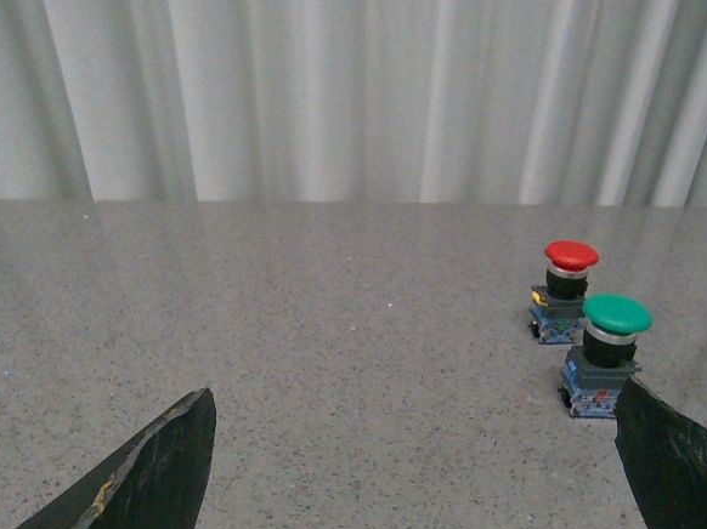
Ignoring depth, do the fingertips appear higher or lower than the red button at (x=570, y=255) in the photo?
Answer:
Lower.
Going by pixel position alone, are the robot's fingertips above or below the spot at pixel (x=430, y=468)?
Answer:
Above.
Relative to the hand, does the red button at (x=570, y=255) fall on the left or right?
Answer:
Right.
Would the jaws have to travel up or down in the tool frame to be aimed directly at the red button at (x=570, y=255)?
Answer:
Down.
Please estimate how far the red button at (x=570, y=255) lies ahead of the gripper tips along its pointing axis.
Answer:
About 0.241 metres.
